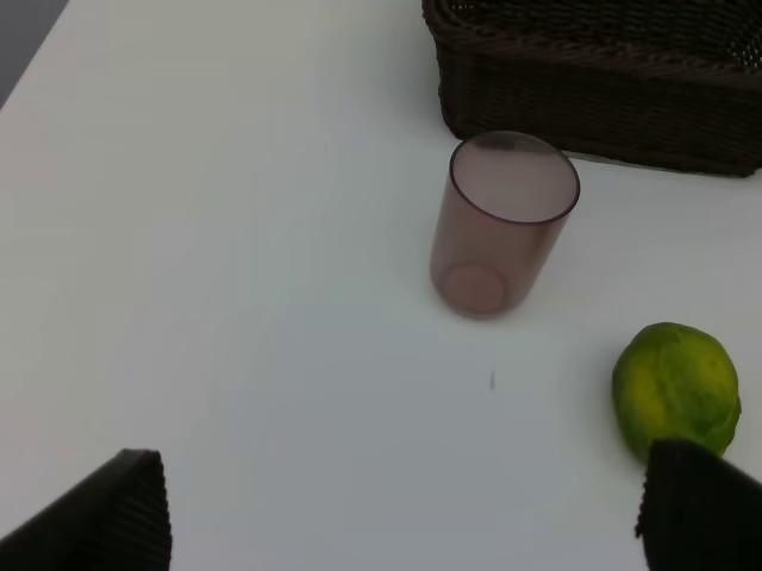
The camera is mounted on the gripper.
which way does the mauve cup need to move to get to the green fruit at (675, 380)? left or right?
right
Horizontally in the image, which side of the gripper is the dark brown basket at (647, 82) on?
right
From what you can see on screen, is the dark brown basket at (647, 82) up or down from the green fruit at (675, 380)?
up
